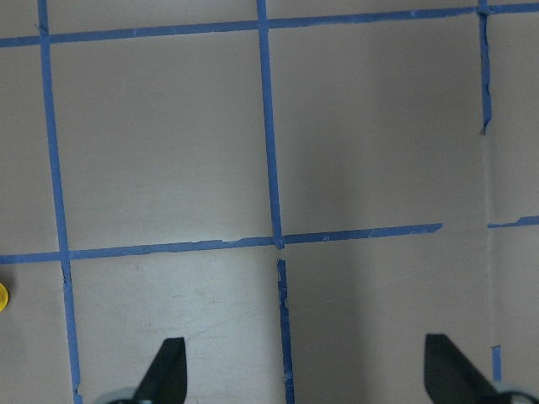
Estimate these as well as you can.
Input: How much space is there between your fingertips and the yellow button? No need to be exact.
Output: approx. 41cm
